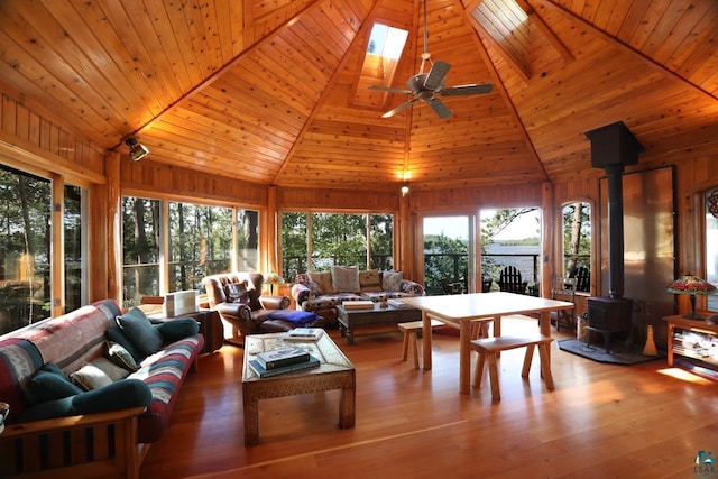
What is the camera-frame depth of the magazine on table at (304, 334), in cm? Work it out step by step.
Edges: (284, 334), (322, 335)
True size parallel to the image plane ≈ 36.4 cm
Size in pixels = √((322 - 284)² + (335 - 334)²) = 38 px
Focal length ≈ 350 px
Depth = focal length × true size / size in pixels = 350 × 36.4 / 38 = 335.3 cm
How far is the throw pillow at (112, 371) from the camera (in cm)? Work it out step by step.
Edges: (91, 360), (123, 379)
True size parallel to the image plane ≈ 26.8 cm
Size in pixels = √((123 - 91)² + (379 - 360)²) = 37 px
Depth = focal length × true size / size in pixels = 350 × 26.8 / 37 = 253.5 cm
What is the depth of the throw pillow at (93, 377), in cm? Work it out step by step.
Edges: (69, 375), (112, 381)
True size parallel to the image plane ≈ 26.2 cm
Size in pixels = √((112 - 69)² + (381 - 375)²) = 43 px
Depth = focal length × true size / size in pixels = 350 × 26.2 / 43 = 213.3 cm
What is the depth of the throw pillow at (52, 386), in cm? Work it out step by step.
Edges: (31, 399), (81, 389)
True size parallel to the image plane ≈ 27.4 cm
Size in pixels = √((81 - 31)² + (399 - 389)²) = 51 px
Depth = focal length × true size / size in pixels = 350 × 27.4 / 51 = 188.0 cm
